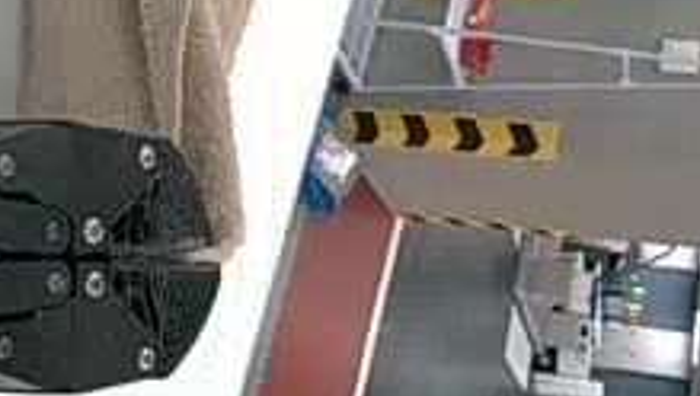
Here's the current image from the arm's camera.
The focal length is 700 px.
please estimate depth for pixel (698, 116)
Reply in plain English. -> The camera is 2.08 meters from pixel (698, 116).
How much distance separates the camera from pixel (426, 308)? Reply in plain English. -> It's about 3.94 meters away.
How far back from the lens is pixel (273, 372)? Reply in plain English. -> Close to 2.32 meters.
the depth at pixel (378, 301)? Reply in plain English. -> The depth is 3.18 meters.
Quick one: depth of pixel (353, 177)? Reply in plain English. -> About 2.40 meters.
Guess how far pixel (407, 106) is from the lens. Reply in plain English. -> Approximately 2.46 meters.
